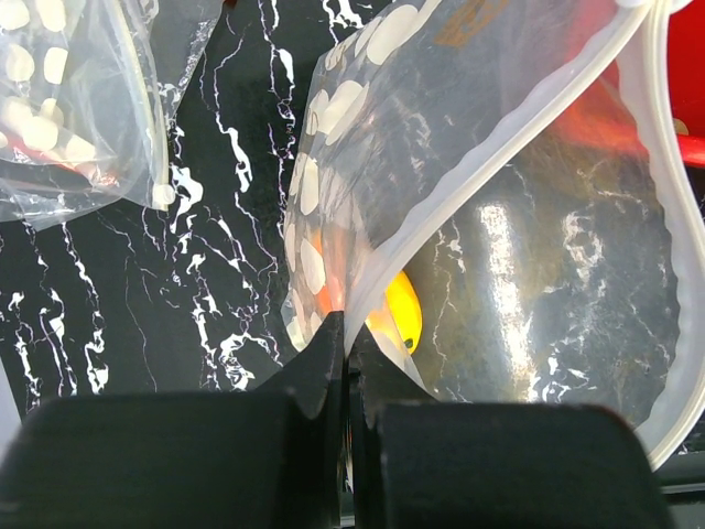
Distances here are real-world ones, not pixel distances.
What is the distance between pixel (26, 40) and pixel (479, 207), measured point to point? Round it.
Estimated: 39 centimeters.
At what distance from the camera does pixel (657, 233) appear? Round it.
Somewhere near 31 centimeters.
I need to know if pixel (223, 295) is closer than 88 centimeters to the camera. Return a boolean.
true
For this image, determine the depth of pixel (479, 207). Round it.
Its depth is about 33 centimeters.
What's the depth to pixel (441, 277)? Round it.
The camera is 34 centimeters from pixel (441, 277).
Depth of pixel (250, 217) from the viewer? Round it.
I'd estimate 36 centimeters.
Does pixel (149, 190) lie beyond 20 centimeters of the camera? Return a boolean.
true
